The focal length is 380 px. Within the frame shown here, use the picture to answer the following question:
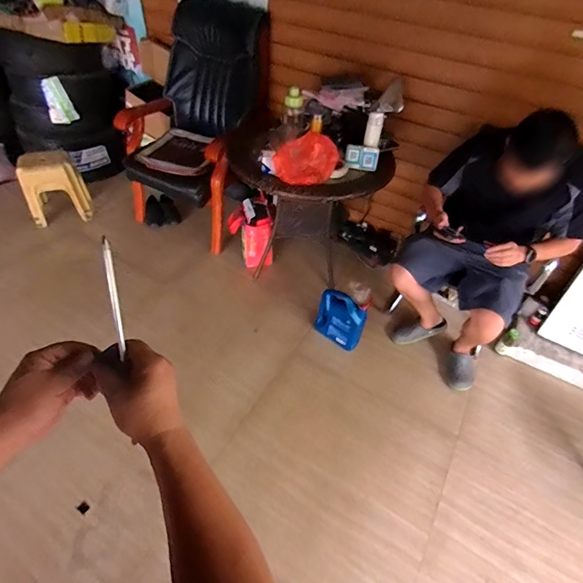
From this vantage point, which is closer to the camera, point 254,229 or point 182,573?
point 182,573

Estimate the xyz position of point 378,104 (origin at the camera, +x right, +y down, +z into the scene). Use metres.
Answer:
(0.445, -0.961, 1.933)

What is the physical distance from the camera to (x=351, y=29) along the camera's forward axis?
2.113 m

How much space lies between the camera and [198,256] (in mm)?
2296

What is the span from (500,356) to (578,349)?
34.8 centimetres

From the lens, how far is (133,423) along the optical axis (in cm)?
38.4

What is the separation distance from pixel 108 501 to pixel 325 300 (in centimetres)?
121.2

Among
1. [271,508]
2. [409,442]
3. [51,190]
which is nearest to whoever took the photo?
[271,508]

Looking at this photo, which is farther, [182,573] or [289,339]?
[289,339]

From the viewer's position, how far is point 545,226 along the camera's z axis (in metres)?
1.485

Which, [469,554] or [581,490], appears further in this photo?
[581,490]

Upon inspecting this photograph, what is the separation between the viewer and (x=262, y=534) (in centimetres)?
137.4

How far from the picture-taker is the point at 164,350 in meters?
1.780

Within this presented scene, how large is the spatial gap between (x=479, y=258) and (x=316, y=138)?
831mm

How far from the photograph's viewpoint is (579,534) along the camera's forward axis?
4.721 ft

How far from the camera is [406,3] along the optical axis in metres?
1.949

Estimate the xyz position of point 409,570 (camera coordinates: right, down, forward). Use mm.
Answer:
(406, 956, 1292)

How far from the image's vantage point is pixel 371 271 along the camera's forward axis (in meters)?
2.227

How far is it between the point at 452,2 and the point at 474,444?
7.101ft

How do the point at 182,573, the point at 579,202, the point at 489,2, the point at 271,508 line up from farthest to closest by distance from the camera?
1. the point at 489,2
2. the point at 271,508
3. the point at 579,202
4. the point at 182,573

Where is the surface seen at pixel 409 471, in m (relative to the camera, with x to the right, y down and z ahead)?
(0.479, 0.733, 1.533)

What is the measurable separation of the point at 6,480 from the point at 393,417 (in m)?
1.530

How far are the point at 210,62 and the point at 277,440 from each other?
2.148 m
